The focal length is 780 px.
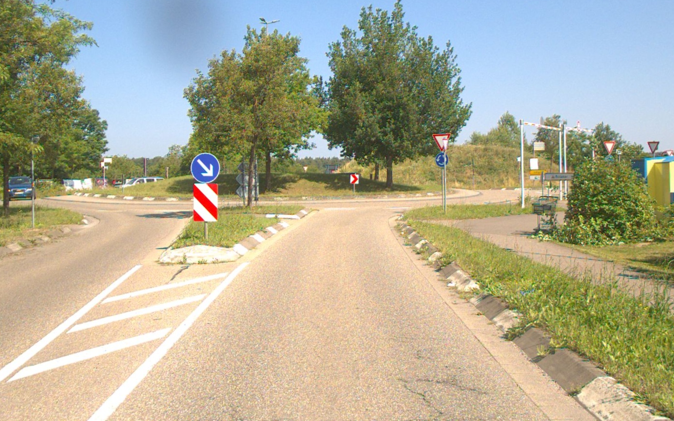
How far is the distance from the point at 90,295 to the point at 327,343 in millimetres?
4462

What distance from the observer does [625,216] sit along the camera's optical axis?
22.1 m

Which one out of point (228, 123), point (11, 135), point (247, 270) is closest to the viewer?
point (247, 270)

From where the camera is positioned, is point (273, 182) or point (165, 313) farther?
point (273, 182)

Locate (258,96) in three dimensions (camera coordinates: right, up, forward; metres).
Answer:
(-3.05, 4.24, 30.04)

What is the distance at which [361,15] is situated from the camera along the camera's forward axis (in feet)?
167

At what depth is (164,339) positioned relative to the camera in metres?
7.33

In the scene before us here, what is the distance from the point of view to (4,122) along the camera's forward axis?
70.9ft

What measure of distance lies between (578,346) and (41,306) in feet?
20.6

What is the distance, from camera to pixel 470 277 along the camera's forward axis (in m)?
11.2

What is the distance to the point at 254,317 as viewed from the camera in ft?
28.2

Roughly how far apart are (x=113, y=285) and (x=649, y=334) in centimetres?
735

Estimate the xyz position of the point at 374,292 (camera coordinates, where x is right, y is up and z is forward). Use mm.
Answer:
(513, -1051, 10574)

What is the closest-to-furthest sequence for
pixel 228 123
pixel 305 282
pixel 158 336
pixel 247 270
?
1. pixel 158 336
2. pixel 305 282
3. pixel 247 270
4. pixel 228 123

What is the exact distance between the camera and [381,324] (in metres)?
8.24

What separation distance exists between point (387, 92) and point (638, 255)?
30.0 m

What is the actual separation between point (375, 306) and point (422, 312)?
0.61 m

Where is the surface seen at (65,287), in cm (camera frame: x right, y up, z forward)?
(-392, -106, 1123)

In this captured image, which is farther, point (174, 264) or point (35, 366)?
point (174, 264)

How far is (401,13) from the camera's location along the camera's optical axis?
49444 mm

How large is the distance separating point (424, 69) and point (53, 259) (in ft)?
116

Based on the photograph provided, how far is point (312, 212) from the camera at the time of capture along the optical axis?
33.6m

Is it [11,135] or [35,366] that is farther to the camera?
[11,135]
